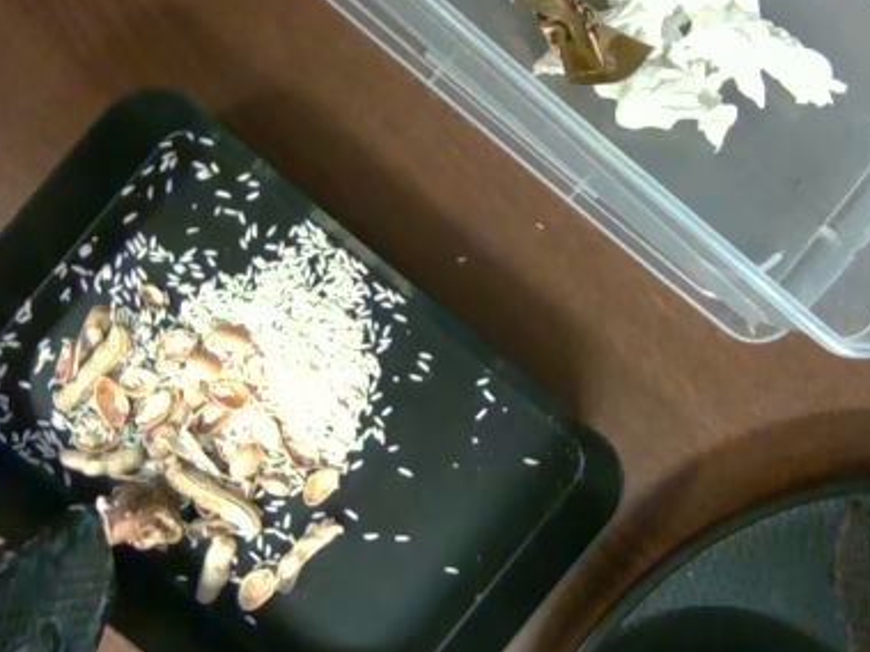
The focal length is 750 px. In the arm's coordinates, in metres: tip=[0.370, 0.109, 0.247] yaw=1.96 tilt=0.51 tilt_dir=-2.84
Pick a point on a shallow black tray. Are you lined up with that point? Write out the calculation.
Shallow black tray: pixel (389, 623)
Spot straight below the gripper: (451, 384)
Offset right in the image ≈ -0.027 m
Offset up in the image ≈ -0.111 m
Image right, in the arm's axes = (cos(yaw), sin(yaw)) = (cos(1.96), sin(1.96)) = (-0.379, 0.925)
Image up, in the arm's axes = (-sin(yaw), cos(yaw)) = (-0.925, -0.379)
Move = offset right × image right + offset up × image up = -0.027 × (-0.379, 0.925) + (-0.111) × (-0.925, -0.379) = (0.113, 0.017) m
Target = tip + move = (0.370, 0.109) + (0.113, 0.017) = (0.483, 0.126) m
Length of the move = √(0.113² + 0.017²) = 0.114 m
Lined up (within 0.02 m)? 0.114 ≥ 0.02, so no
